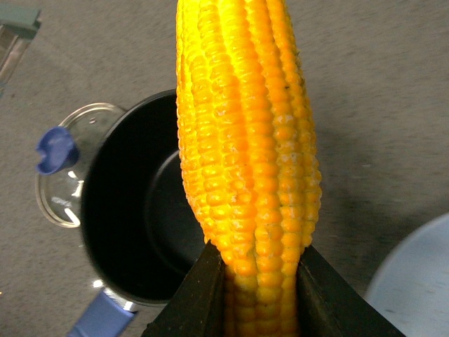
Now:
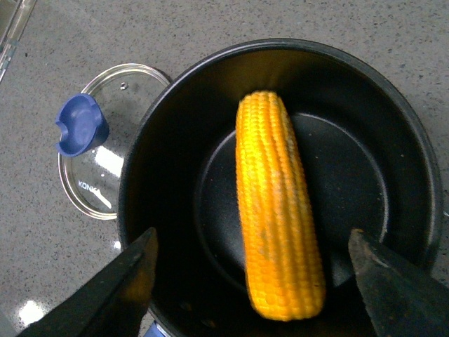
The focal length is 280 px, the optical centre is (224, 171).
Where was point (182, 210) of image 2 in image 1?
[133, 213]
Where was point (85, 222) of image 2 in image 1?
[56, 233]
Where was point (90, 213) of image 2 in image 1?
[61, 223]
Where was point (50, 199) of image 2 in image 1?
[26, 215]
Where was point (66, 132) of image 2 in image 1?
[44, 156]
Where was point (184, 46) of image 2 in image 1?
[142, 90]
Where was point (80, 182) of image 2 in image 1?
[53, 198]
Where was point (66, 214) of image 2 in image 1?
[40, 227]
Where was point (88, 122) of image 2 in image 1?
[62, 148]
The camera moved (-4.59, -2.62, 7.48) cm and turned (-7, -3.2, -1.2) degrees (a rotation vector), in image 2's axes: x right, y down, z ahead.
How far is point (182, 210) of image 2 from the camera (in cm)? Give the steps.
Match in image 1: (133, 213)
Lens distortion: small
Corrected for the turn = (133, 213) rotated by (7, 3.2, 1.2) degrees = (150, 176)
Parallax in y = 176 - 210 = -34 px
Pixels from centre = 176 - 171 = 5 px
Depth = (focal length · move down - pixels from centre · move ahead) / parallax = (280 · (-2.62) - 5 · 7.48) / (-34) = (-733.6 - 37.4) / (-34) = -771 / (-34) = 22.7 cm
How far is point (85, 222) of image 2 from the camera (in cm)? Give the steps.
Match in image 1: (56, 233)
Lens distortion: small
Corrected for the turn = (56, 233) rotated by (7, 3.2, 1.2) degrees = (79, 193)
Parallax in y = 193 - 222 = -29 px
Pixels from centre = 193 - 171 = 22 px
Depth = (focal length · move down - pixels from centre · move ahead) / parallax = (280 · (-2.62) - 22 · 7.48) / (-29) = (-733.6 - 164.56) / (-29) = -898.16 / (-29) = 31.0 cm
